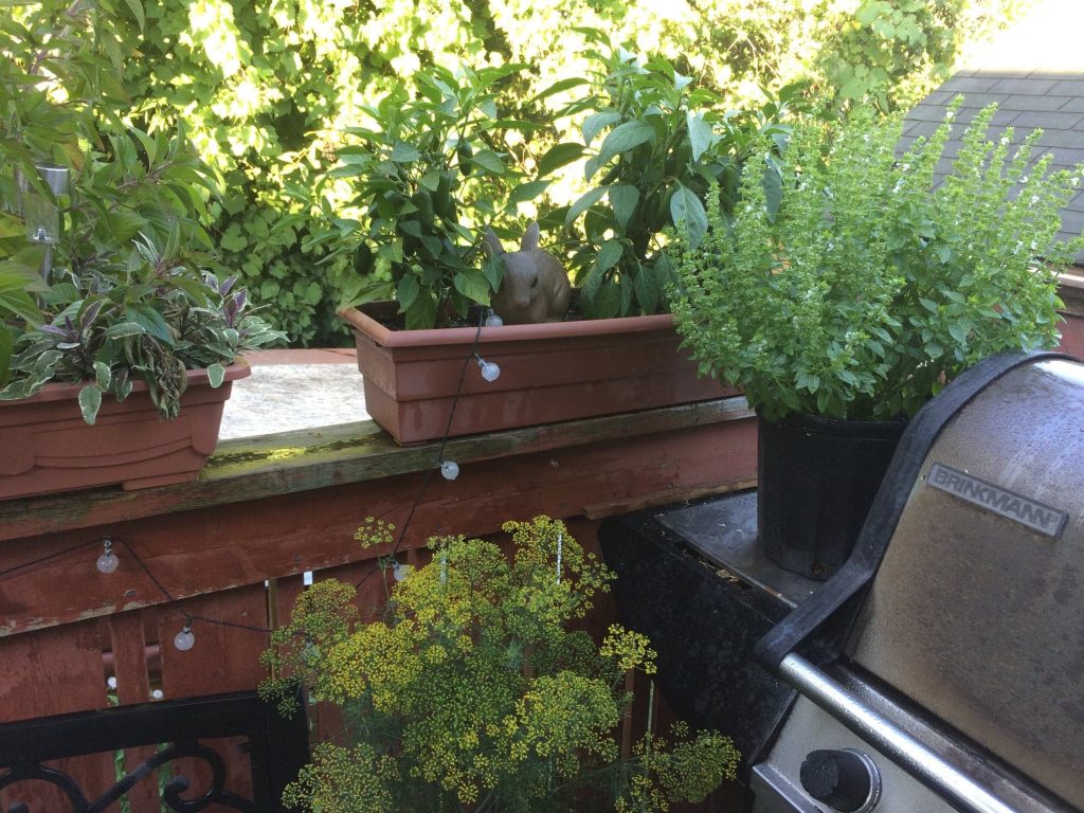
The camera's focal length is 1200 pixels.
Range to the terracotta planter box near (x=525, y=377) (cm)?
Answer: The depth is 172.5 cm.
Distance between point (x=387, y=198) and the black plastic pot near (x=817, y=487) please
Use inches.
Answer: That's roughly 27.1 in.
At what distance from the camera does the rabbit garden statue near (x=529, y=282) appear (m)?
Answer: The depth is 1.729 m.
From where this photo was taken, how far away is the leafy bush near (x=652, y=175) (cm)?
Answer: Around 176.9 cm.
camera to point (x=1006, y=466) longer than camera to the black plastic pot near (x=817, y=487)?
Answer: No
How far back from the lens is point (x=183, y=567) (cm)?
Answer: It's about 158.4 cm away.
